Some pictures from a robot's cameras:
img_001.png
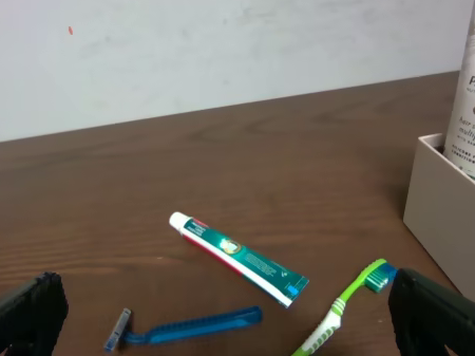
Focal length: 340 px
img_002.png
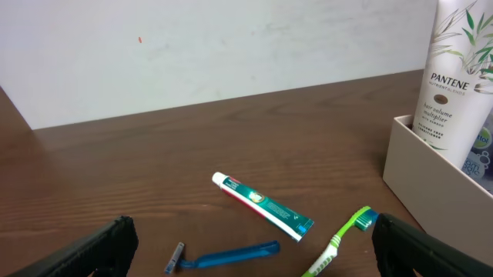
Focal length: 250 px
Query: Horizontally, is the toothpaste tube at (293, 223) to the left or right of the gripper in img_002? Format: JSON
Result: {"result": "right"}
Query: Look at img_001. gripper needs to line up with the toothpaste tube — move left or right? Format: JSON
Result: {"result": "right"}
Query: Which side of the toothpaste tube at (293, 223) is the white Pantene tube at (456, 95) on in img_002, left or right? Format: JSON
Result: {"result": "right"}
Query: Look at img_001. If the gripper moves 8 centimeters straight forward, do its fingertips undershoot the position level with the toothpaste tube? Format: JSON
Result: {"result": true}
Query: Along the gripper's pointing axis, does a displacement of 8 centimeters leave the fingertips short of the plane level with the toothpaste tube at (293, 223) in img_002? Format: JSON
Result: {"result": true}
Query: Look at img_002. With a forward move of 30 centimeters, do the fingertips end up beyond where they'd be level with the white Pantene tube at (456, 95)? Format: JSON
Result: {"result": true}
